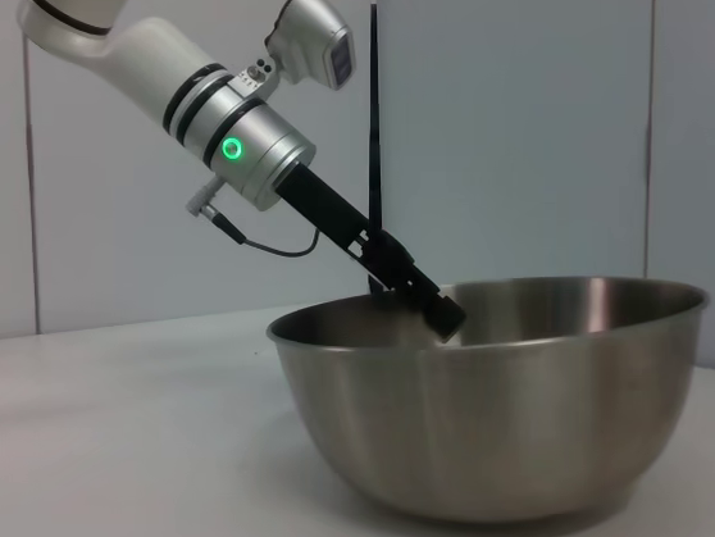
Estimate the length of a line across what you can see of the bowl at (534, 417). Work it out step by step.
Actual span ≈ 17.7 cm
Opposite edges: (303, 418), (689, 386)
Span in pixels = √((689 - 303)² + (418 - 386)²) = 387 px
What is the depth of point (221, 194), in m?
0.884
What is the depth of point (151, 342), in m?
0.750
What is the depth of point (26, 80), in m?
0.752
